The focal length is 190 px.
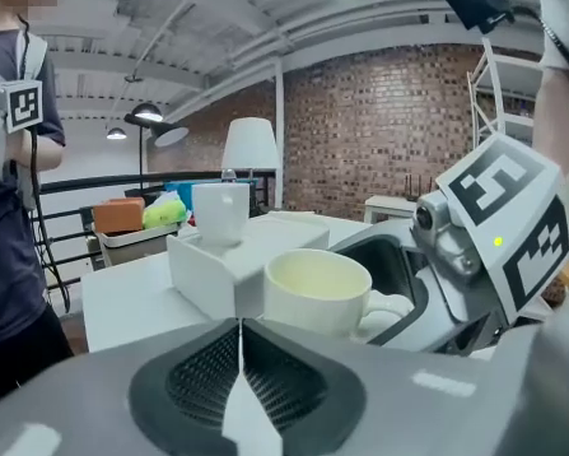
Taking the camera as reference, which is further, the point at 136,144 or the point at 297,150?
the point at 136,144

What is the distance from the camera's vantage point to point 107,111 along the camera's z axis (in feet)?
8.888

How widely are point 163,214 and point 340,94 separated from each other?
7.758 ft

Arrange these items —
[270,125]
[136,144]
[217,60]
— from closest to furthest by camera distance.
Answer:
[270,125]
[217,60]
[136,144]

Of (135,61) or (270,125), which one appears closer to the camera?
(270,125)

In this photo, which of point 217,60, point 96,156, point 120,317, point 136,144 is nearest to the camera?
point 120,317

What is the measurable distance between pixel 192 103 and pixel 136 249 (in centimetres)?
406.3

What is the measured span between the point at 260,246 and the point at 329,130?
2.326m

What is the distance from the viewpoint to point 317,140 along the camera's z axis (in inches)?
89.70

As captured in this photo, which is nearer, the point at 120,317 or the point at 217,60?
the point at 120,317

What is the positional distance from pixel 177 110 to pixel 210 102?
1045mm

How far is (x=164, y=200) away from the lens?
513 mm

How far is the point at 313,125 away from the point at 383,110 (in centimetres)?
82.8

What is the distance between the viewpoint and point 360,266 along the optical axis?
0.556 feet

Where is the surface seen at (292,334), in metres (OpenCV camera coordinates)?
(0.006, 0.055, 0.095)

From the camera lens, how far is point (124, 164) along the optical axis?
3595mm

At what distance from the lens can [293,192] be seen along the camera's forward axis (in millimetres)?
2614

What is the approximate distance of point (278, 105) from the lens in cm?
230.2

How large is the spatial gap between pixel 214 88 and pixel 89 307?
3.754 metres

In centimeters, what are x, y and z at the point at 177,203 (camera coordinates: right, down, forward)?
(-32.1, -7.7, 51.8)

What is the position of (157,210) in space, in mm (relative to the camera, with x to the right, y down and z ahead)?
(-372, -51, 483)

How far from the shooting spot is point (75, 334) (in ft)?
2.304

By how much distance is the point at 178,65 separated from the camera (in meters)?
2.360
